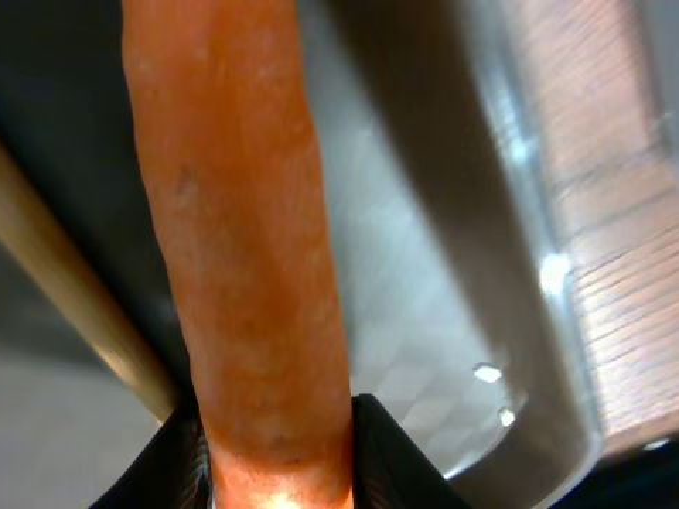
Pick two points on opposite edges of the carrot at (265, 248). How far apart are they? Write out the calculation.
True size: about 2.4 cm
Endpoints: (167, 264), (328, 239)
Apparent size = sqrt((328 - 167)^2 + (264 - 239)^2) = 163 px
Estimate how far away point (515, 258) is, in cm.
8.9
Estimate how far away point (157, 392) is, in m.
0.098
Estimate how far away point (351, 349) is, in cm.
9.8
